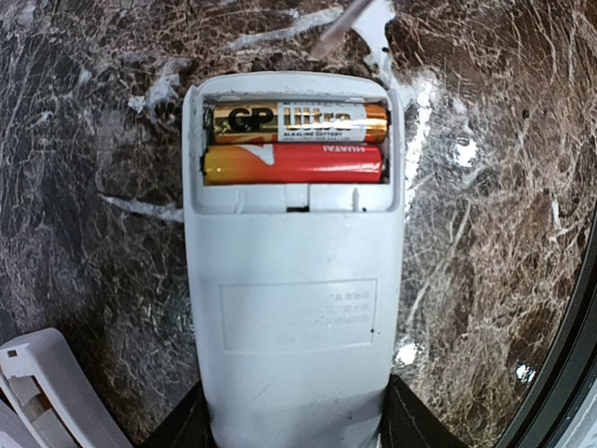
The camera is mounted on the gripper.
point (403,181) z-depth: 3.0 inches
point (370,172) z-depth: 3.0 inches
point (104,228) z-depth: 3.5 inches
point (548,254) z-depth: 3.6 inches
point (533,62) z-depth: 3.3 inches
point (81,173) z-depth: 3.4 inches
